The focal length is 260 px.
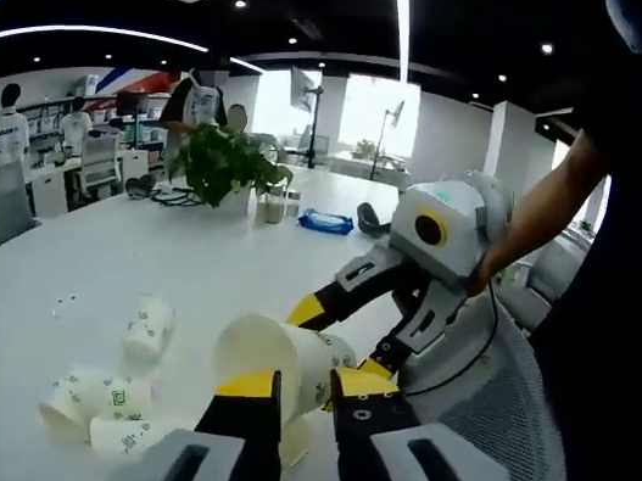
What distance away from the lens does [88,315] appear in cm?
30.0

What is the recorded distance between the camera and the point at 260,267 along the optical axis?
1.865 feet

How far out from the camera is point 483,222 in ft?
0.50

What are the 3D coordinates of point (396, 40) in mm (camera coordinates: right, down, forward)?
(1360, -3430, 3296)

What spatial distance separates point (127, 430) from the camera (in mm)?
138

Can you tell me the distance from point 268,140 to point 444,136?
515.2 cm

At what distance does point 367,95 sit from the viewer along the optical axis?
16.399 feet

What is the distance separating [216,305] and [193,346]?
0.11 metres

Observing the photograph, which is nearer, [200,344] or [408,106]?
[200,344]

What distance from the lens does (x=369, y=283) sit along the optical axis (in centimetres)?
20.4

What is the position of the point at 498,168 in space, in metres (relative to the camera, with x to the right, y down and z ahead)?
(3.139, -1.272, 3.604)

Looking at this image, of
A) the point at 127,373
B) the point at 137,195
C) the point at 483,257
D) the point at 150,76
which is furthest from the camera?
the point at 150,76

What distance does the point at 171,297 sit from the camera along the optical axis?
0.41 meters

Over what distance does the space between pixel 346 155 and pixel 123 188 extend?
3312 mm

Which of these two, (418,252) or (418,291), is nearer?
(418,252)

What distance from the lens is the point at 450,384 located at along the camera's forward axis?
10.44 inches

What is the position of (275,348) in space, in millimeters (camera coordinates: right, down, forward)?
(-24, 58, 128)

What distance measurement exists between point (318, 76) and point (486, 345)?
624.0 centimetres

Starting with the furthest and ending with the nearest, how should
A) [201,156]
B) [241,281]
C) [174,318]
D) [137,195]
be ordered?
[137,195], [201,156], [241,281], [174,318]

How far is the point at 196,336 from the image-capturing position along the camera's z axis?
346mm

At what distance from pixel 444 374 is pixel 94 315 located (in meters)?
0.57

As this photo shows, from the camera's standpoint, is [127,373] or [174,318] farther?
[174,318]

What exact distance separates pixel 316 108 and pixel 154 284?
7.386 ft
